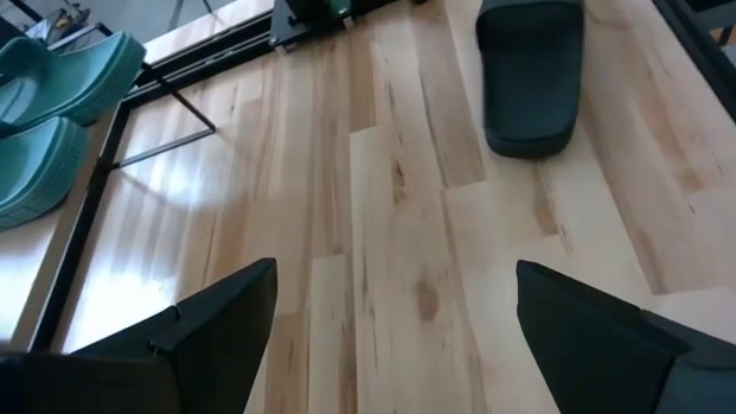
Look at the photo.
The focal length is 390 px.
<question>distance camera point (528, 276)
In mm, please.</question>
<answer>98 millimetres.</answer>
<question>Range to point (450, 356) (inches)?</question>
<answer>11.7 inches.</answer>
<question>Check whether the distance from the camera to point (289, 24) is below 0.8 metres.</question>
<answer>Yes.</answer>
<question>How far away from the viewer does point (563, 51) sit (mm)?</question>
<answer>350 millimetres.</answer>
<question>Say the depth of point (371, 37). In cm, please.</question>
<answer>51.0 centimetres.</answer>
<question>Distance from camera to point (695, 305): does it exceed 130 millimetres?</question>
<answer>Yes.</answer>
